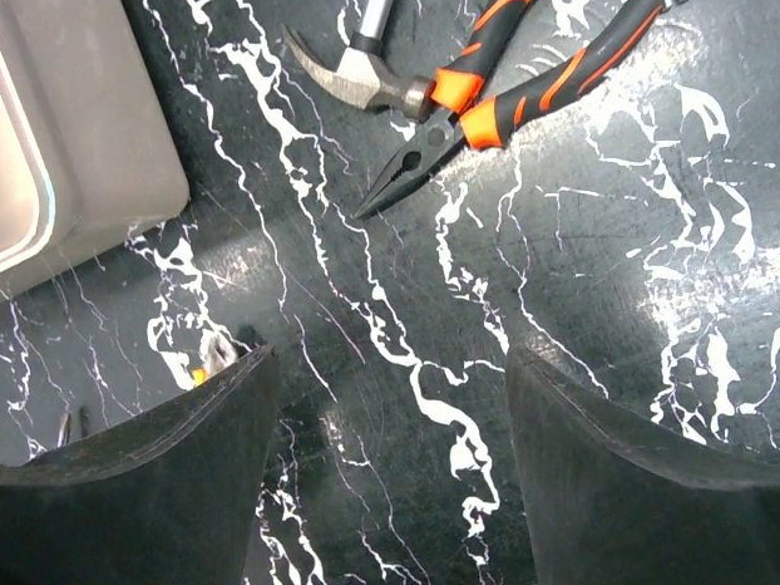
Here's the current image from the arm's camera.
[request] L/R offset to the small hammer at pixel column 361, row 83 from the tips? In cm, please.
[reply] Left by 1.3 cm
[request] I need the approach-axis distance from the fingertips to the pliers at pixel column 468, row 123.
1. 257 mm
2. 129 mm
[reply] 2
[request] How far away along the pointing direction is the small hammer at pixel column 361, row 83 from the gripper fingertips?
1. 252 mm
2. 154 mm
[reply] 2
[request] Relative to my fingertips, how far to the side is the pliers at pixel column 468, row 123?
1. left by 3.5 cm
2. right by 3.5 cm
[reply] 2
